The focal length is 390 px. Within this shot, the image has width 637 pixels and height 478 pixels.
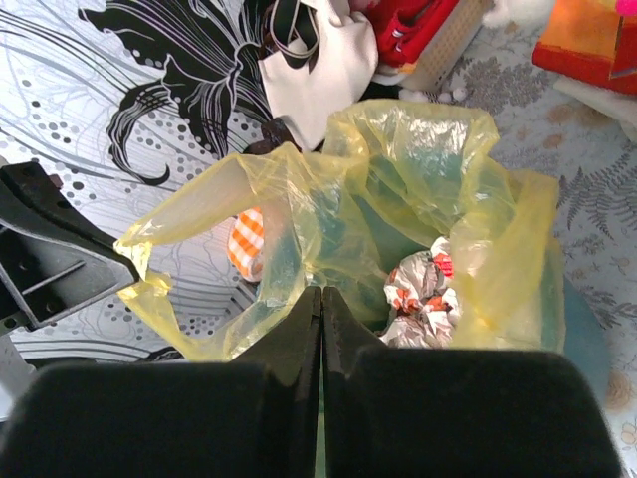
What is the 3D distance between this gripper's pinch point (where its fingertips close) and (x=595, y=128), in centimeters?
47.2

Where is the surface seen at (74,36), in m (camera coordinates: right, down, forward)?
(-0.386, -0.326, 0.599)

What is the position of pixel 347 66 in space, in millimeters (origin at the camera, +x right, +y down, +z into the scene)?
(42, -271, 584)

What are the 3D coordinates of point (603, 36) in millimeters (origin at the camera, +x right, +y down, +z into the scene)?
(315, -231, 424)

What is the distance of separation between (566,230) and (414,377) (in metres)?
0.49

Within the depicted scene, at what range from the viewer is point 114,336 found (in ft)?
2.61

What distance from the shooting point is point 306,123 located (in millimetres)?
735

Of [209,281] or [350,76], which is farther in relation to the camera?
[209,281]

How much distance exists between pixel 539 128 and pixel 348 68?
28.3cm

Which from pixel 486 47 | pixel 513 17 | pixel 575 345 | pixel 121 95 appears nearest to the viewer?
pixel 575 345

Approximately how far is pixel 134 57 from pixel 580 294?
74.8 centimetres

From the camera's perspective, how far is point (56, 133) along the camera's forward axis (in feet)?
2.05

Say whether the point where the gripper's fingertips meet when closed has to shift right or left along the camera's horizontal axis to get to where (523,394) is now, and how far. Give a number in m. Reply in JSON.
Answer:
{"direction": "right", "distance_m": 0.017}

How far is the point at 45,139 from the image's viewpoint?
24.43 inches

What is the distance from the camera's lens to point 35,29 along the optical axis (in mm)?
569

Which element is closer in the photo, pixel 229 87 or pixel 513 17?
pixel 513 17

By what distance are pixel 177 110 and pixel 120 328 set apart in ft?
1.50

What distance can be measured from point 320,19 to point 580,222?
488mm

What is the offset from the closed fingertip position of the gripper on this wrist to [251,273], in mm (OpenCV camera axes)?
(-132, 37, 599)

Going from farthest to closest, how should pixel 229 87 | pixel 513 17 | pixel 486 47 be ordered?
pixel 229 87, pixel 486 47, pixel 513 17

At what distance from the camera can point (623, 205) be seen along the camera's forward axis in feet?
1.34

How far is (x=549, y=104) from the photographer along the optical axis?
502 mm

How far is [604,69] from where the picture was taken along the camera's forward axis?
0.41 m

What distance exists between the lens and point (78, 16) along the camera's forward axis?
594mm

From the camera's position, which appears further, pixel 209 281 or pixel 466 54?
pixel 209 281

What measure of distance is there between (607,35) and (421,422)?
0.56 m

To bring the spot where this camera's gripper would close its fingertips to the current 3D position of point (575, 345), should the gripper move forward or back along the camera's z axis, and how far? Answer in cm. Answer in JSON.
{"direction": "forward", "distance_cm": 21.6}
